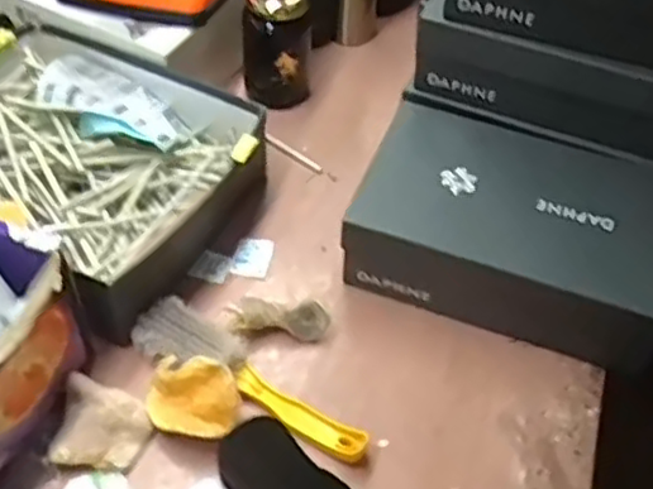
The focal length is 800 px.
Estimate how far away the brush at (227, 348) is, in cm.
69.0
